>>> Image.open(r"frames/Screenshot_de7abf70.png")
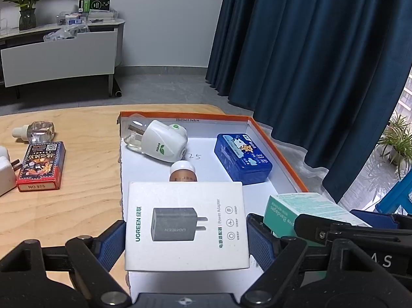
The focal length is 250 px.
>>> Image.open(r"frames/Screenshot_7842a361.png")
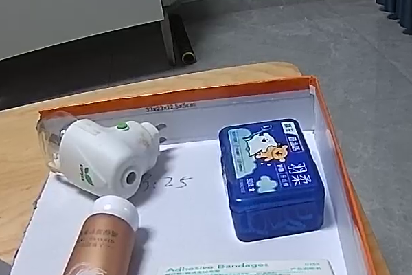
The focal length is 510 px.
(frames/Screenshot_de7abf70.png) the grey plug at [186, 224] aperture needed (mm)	27
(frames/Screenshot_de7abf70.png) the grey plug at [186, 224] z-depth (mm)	141
